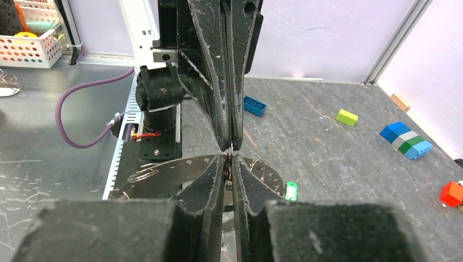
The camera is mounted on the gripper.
Prompt: From the fingertips, how far forward (along the gripper axis) is the green tag at (291, 186) (millimeters)? Return JSON.
Response: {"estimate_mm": 129}

